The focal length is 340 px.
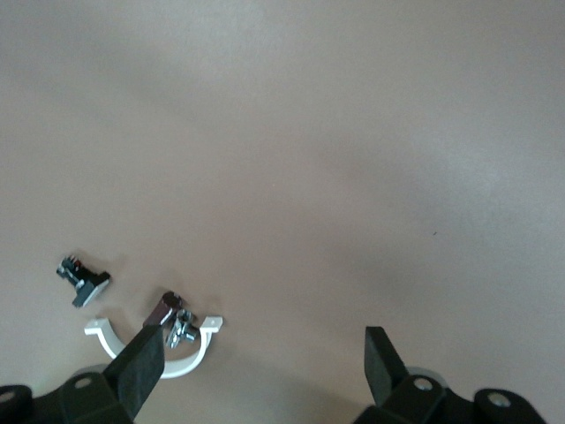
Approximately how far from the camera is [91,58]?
1.223 feet

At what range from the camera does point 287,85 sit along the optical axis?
0.368 meters

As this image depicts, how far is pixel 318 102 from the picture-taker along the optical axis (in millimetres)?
372

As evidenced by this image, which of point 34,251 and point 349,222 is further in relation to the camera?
point 34,251

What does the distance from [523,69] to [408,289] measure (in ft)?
0.911

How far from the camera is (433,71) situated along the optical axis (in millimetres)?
352

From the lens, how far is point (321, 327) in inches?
18.80

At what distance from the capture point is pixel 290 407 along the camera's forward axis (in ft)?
1.760

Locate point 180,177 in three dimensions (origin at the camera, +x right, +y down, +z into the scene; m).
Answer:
(-0.127, -0.046, 0.415)

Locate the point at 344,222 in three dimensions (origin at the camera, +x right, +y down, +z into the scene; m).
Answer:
(0.073, 0.008, 0.420)

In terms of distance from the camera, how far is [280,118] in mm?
381

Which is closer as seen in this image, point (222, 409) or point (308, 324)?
point (308, 324)

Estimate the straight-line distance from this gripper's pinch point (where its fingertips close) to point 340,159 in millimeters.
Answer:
272

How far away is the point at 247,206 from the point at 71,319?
0.330m

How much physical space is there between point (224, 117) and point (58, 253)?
0.303 metres

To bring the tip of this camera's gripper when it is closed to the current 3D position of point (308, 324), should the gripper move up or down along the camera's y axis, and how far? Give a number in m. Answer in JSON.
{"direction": "down", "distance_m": 0.090}

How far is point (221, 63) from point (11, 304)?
469mm

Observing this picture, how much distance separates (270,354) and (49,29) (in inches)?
19.10

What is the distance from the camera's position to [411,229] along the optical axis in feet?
1.368

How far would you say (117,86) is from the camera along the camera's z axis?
0.381 m

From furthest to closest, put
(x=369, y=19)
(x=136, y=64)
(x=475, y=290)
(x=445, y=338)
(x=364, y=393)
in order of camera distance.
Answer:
(x=364, y=393) → (x=445, y=338) → (x=475, y=290) → (x=136, y=64) → (x=369, y=19)

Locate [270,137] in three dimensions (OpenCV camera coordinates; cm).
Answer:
(-1.7, -8.9, 38.9)

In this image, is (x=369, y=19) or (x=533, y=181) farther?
(x=533, y=181)

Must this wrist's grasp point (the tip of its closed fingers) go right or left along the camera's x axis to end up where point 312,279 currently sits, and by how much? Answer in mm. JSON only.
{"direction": "right", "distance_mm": 47}

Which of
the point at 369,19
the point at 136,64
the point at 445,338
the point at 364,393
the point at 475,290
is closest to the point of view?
the point at 369,19

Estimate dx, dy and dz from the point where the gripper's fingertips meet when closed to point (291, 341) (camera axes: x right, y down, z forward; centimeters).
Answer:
(2.0, 11.8, 32.5)

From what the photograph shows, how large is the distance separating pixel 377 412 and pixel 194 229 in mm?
381
